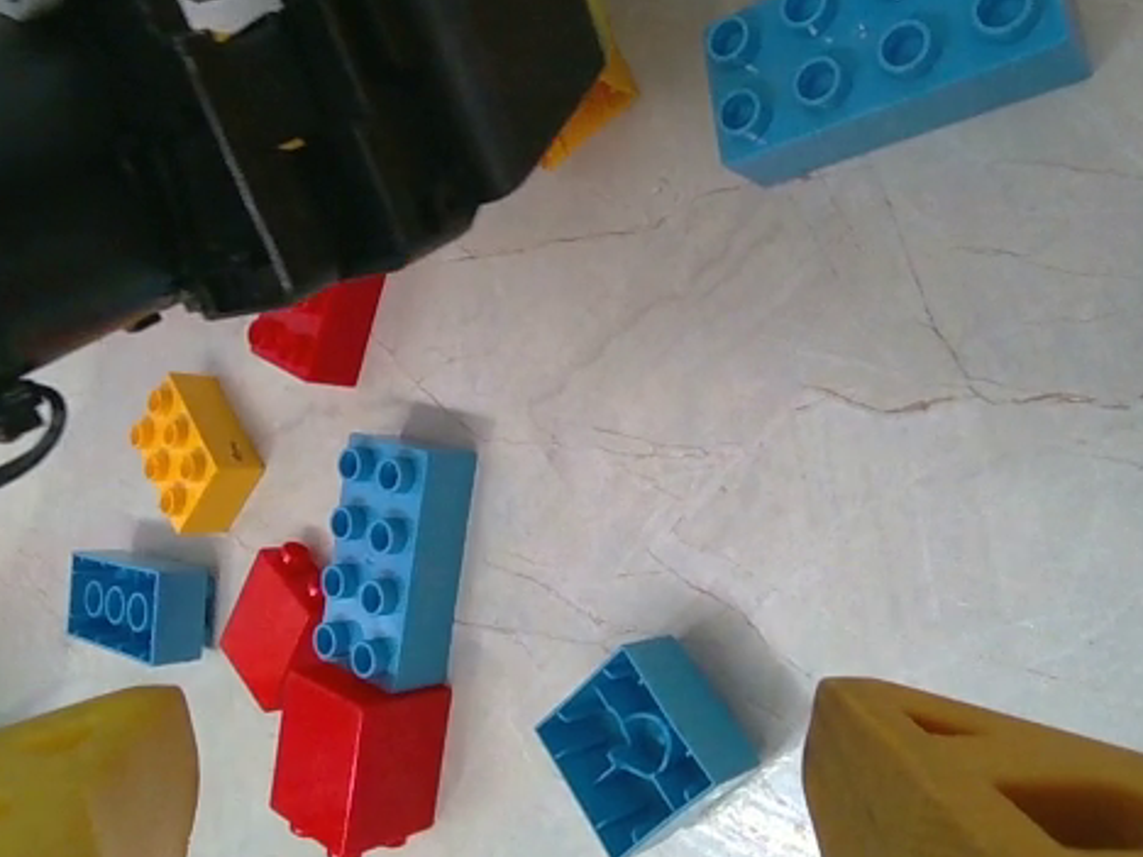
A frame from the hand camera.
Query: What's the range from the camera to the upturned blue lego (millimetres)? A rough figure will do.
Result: 204
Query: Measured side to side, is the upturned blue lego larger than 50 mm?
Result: No
